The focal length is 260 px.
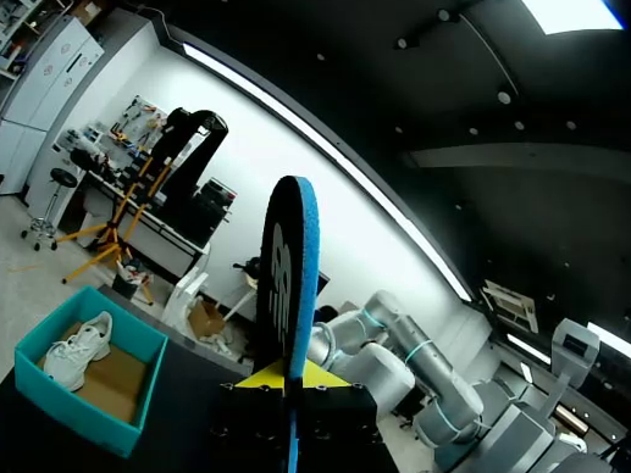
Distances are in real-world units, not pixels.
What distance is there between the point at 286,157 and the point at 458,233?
286.9 cm

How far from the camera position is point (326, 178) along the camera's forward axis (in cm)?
331.8

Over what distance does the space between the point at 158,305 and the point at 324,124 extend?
267.2 centimetres

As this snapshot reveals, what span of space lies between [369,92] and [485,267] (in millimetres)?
3602

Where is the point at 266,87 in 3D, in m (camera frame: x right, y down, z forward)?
(-0.497, -1.653, 2.457)

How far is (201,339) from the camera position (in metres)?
2.265

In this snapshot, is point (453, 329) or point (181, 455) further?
point (453, 329)

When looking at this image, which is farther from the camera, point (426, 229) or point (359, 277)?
point (359, 277)

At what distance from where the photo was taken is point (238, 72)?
2.299 metres

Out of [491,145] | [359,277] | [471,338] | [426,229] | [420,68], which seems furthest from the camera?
[471,338]

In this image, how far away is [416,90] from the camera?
2.183 meters

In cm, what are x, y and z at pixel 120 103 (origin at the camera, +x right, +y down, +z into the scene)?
(-241.2, -180.4, 225.8)

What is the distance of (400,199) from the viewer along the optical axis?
10.672ft

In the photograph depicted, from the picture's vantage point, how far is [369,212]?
141.89 inches

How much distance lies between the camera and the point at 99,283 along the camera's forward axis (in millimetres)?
1700

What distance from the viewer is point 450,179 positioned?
10.496ft

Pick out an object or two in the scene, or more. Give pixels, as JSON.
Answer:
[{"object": "insole", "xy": [280, 267]}]

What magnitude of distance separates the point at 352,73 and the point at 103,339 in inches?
124.48
